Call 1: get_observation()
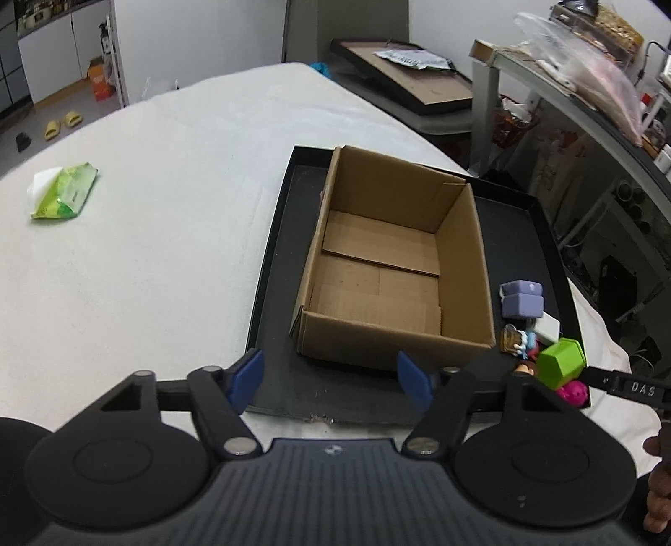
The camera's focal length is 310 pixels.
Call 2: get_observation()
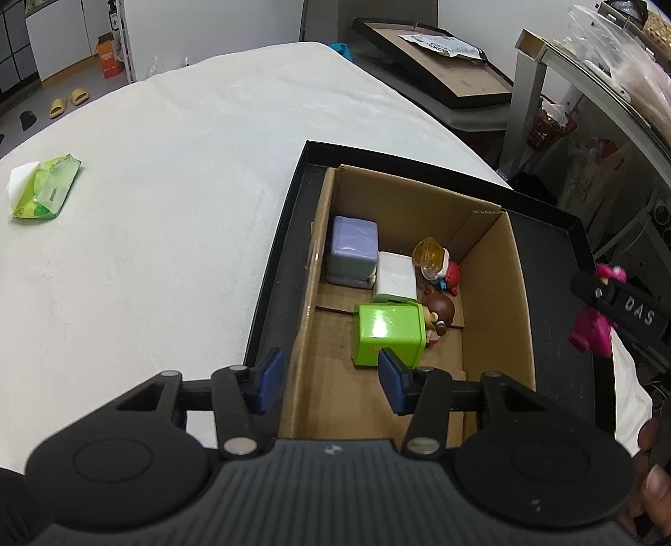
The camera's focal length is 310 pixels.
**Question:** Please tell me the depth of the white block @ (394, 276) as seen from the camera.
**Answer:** Looks like 0.251 m.

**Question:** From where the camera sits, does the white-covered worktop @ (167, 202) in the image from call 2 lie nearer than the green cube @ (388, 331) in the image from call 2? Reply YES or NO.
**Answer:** NO

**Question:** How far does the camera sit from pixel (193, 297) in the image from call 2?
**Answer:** Approximately 0.248 m.

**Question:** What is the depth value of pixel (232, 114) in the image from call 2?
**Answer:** It's about 0.385 m away.

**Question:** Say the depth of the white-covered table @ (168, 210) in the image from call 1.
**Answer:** It's roughly 0.346 m from the lens.

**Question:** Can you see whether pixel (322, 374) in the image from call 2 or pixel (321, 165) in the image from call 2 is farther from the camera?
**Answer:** Pixel (321, 165) in the image from call 2 is further.

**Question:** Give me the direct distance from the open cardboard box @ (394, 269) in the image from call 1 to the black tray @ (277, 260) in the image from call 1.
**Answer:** Around 0.124 m, point to point.

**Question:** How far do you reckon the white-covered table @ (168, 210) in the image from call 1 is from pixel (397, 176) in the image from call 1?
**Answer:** I'd say 0.276 m.

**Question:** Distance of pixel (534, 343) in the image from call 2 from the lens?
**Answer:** 0.272 m.

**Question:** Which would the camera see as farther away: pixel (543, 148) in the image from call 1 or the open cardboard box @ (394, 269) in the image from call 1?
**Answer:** Pixel (543, 148) in the image from call 1, by depth.

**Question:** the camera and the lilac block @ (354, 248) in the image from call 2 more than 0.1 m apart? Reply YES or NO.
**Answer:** YES

